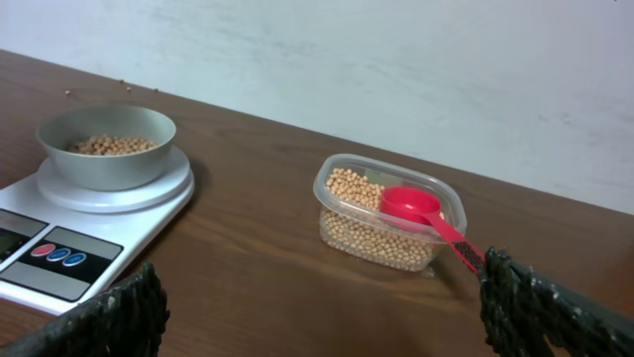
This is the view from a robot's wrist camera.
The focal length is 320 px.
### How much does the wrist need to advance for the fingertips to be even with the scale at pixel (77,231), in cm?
16.0 cm

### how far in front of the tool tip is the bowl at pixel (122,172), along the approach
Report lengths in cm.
19.2 cm

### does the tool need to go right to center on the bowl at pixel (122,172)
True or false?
false

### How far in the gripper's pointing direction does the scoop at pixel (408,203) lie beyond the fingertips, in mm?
239 mm

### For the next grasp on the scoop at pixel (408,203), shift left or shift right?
right

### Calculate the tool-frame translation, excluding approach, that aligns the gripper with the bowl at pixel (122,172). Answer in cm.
left 17.5 cm / down 4.5 cm

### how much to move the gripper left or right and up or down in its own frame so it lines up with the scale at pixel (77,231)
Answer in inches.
left 8.2 in / down 3.5 in

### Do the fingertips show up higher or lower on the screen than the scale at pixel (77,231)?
lower

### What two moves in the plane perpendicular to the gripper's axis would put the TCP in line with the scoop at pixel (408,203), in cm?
right 10.3 cm / down 10.3 cm

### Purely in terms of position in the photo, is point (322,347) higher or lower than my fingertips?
lower

